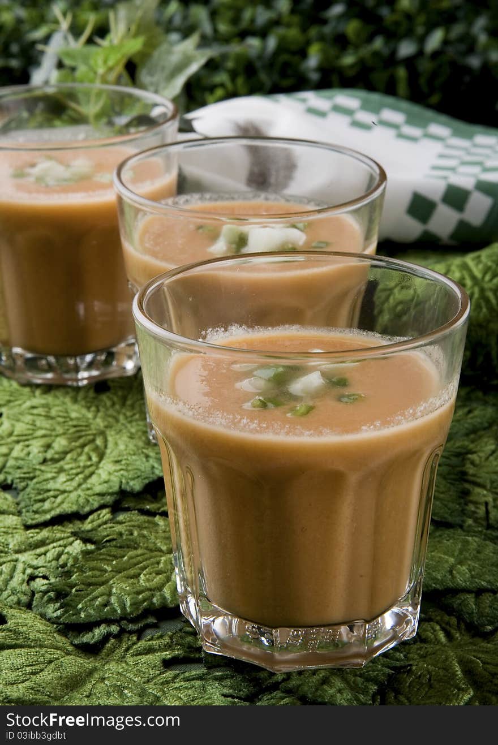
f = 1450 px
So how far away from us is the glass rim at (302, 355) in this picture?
About 34.0 cm
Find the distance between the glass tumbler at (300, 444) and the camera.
About 35.4 cm
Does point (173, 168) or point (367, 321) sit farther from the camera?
Point (173, 168)
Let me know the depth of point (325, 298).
About 40.4 cm
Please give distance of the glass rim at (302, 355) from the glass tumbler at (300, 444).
About 2.5 cm
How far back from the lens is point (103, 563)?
About 41.8 cm
